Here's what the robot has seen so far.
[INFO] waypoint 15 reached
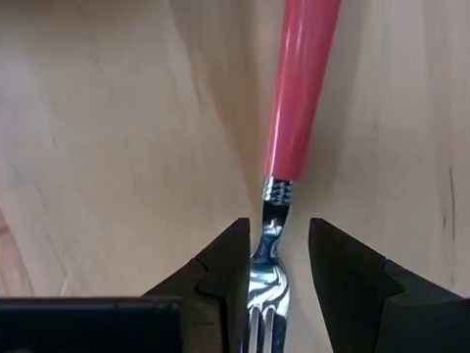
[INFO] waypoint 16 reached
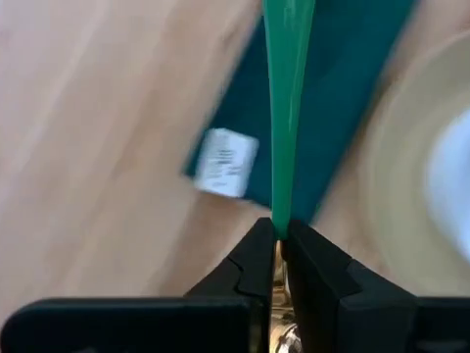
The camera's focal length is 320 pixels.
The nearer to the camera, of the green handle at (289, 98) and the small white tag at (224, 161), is the green handle.
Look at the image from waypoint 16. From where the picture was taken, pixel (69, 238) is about 27.5 centimeters away.
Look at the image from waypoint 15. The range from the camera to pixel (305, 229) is 12.4 centimeters.
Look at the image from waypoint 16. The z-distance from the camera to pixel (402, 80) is 23.7 centimeters.
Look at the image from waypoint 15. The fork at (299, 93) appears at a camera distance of 10.1 centimeters.
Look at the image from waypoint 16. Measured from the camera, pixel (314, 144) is 26.3 centimeters away.
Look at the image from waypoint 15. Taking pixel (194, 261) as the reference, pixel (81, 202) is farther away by 4.8 centimeters.
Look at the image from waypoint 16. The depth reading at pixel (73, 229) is 27.4 centimeters.
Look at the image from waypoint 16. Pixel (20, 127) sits 26.4 centimeters from the camera.
